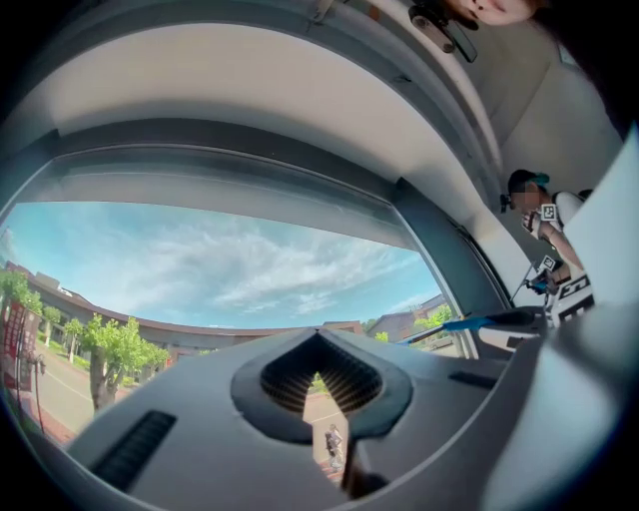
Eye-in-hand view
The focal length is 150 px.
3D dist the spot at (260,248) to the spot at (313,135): 41.8 centimeters
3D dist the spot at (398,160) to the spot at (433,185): 28.1 centimeters
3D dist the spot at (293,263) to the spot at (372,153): 50.7 centimeters
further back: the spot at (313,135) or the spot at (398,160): the spot at (398,160)
